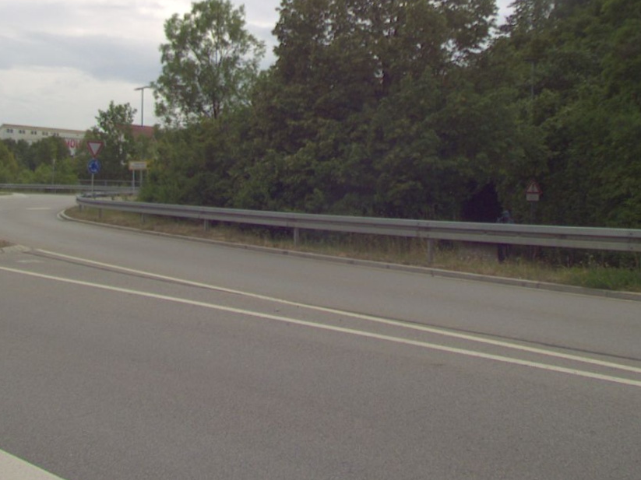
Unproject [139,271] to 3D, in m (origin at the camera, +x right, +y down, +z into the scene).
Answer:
(-2.73, 0.47, 11.63)

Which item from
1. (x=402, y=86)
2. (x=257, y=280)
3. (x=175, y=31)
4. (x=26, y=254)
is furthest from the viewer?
(x=175, y=31)

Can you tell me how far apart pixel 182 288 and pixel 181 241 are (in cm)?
982

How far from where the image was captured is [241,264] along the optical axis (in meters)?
13.8

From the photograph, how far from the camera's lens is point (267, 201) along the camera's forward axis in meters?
19.5

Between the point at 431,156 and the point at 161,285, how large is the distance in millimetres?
10643

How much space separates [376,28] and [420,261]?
7891mm

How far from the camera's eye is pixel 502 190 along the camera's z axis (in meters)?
40.3

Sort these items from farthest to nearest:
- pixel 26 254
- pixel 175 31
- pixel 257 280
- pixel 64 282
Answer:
pixel 175 31
pixel 26 254
pixel 257 280
pixel 64 282

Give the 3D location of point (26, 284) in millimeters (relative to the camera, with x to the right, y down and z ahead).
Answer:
(-3933, 586, 10169)

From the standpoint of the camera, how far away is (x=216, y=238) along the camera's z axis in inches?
759

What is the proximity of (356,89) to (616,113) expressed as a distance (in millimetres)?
6744

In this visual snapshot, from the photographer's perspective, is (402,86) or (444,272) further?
(402,86)

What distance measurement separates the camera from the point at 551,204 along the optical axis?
1025 inches

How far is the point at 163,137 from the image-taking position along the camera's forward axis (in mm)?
32041

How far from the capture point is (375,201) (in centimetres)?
1873

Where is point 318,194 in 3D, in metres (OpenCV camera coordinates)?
(-0.05, -1.06, 18.54)

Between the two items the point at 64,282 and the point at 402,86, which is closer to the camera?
the point at 64,282

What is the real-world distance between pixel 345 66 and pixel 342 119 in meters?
3.74

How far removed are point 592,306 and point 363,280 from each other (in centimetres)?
333

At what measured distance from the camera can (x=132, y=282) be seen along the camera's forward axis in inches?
409

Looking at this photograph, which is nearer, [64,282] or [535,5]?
[64,282]

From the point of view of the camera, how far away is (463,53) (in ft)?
73.2
